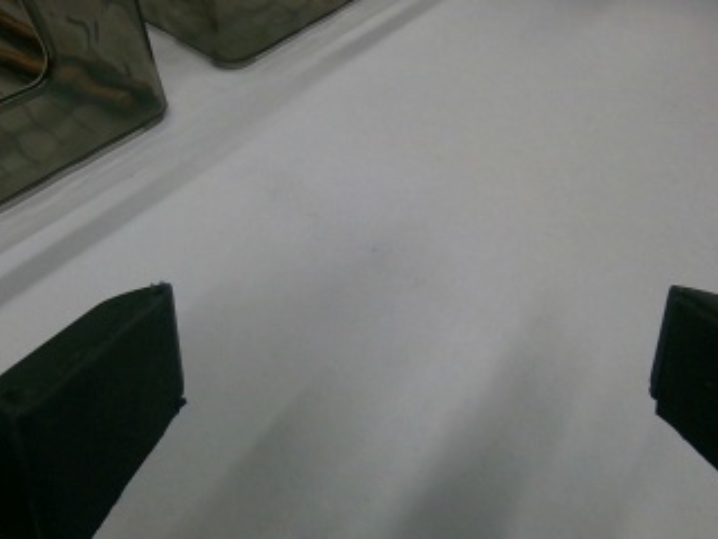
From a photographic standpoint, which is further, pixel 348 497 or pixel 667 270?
pixel 667 270

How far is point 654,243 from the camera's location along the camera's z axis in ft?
0.560

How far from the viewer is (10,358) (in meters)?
0.131

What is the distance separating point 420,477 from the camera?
12.1cm

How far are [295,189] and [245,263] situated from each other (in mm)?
35

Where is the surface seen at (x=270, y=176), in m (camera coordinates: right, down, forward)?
(-0.031, -0.033, 0.175)

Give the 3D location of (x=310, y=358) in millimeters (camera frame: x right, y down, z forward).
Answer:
(-13, 25, 137)

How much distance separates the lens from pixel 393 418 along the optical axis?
5.07 inches

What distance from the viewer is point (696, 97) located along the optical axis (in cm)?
22.4

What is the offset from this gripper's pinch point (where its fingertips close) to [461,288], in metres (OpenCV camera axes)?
(0.020, -0.001, 0.041)

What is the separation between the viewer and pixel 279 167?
0.177m

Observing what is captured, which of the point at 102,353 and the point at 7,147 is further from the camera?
the point at 7,147

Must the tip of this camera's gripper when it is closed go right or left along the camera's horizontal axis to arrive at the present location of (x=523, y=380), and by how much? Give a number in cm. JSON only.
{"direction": "right", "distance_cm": 3.4}

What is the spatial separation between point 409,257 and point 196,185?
0.078 metres

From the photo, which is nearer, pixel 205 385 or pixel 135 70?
pixel 205 385

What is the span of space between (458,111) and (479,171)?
35mm

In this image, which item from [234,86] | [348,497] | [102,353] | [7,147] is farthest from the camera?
[234,86]

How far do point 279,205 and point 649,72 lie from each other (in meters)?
0.196

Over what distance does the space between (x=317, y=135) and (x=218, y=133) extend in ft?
0.121

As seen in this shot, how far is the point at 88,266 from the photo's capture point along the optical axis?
0.488 ft

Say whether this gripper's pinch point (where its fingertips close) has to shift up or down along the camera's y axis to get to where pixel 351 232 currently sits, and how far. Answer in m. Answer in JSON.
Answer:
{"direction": "up", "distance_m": 0.020}

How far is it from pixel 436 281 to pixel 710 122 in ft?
0.535

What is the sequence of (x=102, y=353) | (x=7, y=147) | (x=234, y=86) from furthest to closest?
(x=234, y=86) → (x=7, y=147) → (x=102, y=353)

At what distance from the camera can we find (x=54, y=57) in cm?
14.3

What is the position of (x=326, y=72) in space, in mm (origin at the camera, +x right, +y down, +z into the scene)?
(-14, -85, 211)

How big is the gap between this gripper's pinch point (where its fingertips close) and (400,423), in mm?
37

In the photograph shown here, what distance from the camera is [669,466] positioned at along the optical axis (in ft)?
0.417
